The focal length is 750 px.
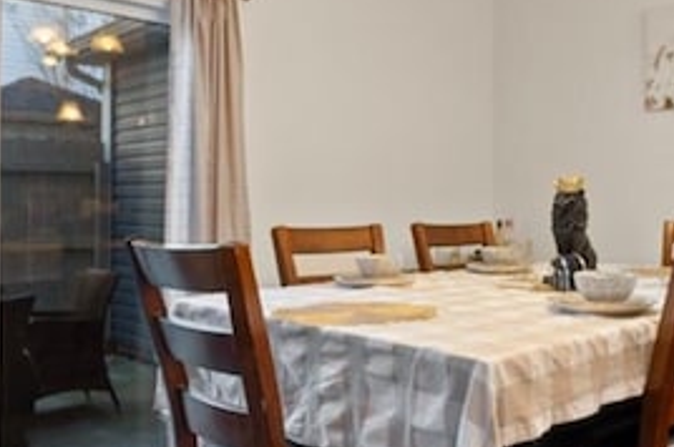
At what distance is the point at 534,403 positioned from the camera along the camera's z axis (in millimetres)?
1258

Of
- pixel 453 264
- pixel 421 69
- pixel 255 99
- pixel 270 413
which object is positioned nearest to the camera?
pixel 270 413

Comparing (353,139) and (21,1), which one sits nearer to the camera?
(21,1)

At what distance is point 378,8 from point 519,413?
2.94 meters

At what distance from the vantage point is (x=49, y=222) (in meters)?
2.98

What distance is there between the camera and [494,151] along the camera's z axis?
4304 mm

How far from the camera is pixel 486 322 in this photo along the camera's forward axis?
5.02 feet

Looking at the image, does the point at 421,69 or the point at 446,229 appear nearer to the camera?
the point at 446,229

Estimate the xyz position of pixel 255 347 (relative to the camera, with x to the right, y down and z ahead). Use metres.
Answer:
(-0.12, 0.20, 1.27)

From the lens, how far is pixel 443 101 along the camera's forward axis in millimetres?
4086

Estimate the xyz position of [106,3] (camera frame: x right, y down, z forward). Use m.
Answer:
(-0.87, -0.86, 3.09)

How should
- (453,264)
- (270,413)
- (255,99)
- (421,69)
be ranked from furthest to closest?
1. (421,69)
2. (255,99)
3. (453,264)
4. (270,413)

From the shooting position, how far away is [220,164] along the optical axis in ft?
10.1

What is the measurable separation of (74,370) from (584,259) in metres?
2.05

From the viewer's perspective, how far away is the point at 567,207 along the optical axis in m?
2.03

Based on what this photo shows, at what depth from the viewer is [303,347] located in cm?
155

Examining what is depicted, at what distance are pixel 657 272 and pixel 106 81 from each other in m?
2.22

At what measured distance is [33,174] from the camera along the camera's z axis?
2.94 meters

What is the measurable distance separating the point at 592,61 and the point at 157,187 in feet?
7.29

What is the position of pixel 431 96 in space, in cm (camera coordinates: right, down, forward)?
(53, -69, 403)

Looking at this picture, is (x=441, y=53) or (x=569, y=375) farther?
(x=441, y=53)

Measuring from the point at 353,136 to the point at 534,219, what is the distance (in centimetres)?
116

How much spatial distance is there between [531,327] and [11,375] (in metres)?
2.15
